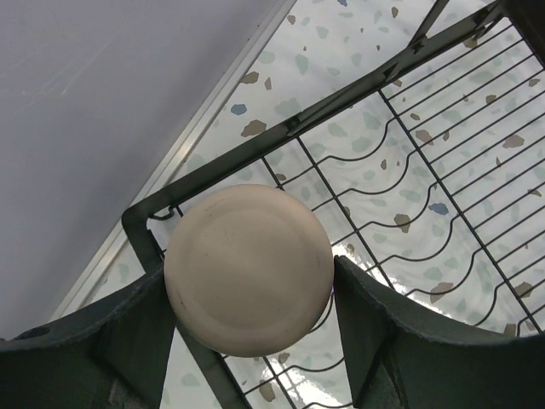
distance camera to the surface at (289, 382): 305 mm
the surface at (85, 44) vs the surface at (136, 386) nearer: the surface at (136, 386)
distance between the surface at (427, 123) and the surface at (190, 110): 243 mm
